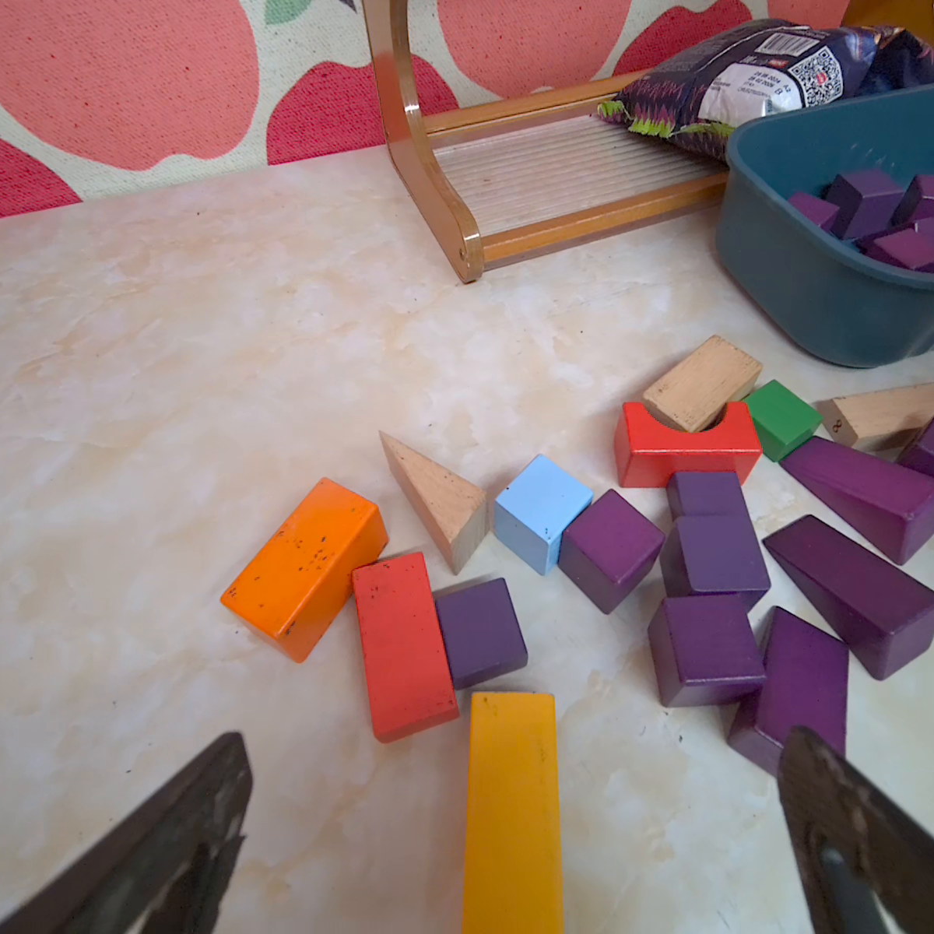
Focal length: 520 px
[INFO] shift to point the jaws at the yellow block seen at (514,841) (millimetres; count right and down as positive): [2, 81]
[INFO] estimated depth of the yellow block seen at (514,841) (millimetres): 158
